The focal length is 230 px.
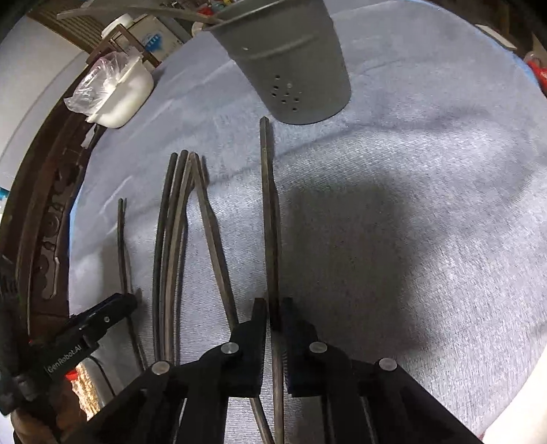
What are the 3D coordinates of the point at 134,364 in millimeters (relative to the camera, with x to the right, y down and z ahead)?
(-134, 133, 152)

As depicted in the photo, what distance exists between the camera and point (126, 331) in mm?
169

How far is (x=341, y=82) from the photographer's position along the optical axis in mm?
137

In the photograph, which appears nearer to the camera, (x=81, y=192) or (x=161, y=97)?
(x=161, y=97)

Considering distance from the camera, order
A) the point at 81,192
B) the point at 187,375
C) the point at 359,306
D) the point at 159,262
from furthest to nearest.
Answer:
the point at 81,192 > the point at 159,262 > the point at 359,306 > the point at 187,375

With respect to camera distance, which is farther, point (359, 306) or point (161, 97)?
point (161, 97)

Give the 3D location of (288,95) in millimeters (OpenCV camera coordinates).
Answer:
(10, -86, 135)

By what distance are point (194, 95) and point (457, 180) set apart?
0.30 metres

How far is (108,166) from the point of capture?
0.33 metres

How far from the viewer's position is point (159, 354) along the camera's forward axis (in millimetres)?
142

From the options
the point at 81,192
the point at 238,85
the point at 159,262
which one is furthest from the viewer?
the point at 81,192

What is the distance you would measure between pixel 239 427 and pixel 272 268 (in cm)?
11.0

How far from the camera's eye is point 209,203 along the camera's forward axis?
0.17 m

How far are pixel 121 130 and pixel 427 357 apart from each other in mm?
558

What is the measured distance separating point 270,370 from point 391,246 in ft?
0.32

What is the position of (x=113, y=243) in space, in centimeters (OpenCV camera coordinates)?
(-19.6, 2.1, 22.5)

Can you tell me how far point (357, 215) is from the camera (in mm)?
121

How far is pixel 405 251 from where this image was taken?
0.337ft

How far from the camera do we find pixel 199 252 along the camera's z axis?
6.25 inches

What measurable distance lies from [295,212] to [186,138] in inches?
6.35

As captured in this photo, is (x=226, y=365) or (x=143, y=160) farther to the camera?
(x=143, y=160)

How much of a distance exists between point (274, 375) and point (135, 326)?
0.14 meters

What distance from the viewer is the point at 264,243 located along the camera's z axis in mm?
138
